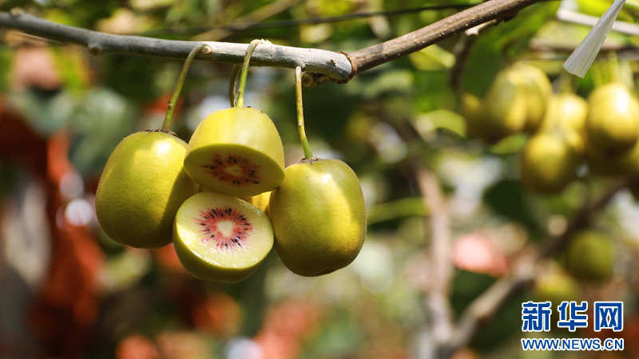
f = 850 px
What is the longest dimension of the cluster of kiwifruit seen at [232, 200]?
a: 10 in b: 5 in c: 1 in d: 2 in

b

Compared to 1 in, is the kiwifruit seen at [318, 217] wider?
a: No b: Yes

b

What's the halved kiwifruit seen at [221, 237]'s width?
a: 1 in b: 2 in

b

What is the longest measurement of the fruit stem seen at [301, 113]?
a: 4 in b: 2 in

b

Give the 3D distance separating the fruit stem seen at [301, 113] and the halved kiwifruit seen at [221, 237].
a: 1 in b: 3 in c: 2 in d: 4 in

b

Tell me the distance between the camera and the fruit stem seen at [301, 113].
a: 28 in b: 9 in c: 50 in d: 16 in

d

